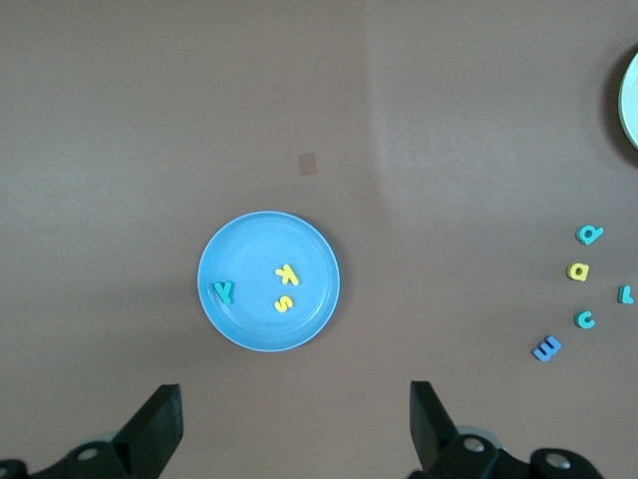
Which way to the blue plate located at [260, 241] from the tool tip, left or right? The answer is left.
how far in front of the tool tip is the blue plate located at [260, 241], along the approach Roughly 15.4in ahead of the tips.
